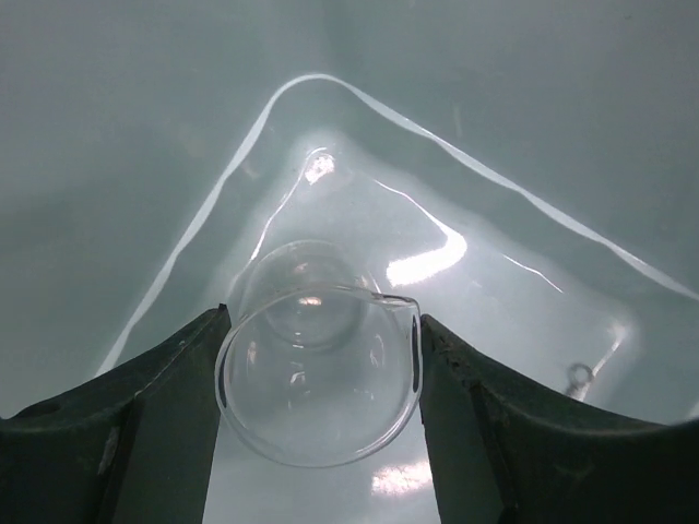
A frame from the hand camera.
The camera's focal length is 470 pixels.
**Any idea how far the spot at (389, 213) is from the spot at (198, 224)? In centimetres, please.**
about 7.9 centimetres

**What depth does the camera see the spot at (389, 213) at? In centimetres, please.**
about 20.0 centimetres

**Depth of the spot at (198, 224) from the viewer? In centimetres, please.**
about 18.8 centimetres

